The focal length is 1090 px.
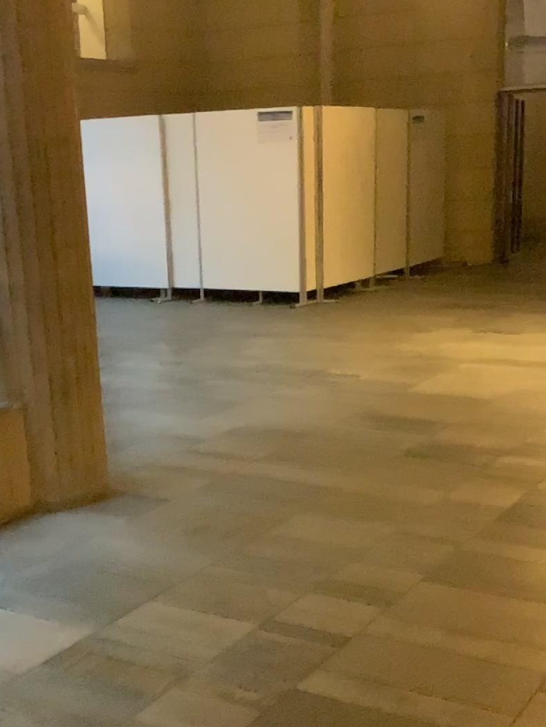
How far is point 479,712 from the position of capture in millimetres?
2868

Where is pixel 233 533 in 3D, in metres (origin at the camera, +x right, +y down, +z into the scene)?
(-0.16, 0.68, 4.34)

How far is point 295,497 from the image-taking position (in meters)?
4.73

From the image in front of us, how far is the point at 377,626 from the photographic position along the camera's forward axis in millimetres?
3449

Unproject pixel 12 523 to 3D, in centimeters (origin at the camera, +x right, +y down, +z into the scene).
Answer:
(-110, 67, 454)

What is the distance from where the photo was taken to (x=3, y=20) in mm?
4373

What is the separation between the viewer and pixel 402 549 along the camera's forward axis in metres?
4.11

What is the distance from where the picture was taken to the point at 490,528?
4305mm

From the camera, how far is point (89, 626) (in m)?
3.51

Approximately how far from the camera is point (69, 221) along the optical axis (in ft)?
15.4

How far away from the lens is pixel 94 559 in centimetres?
410
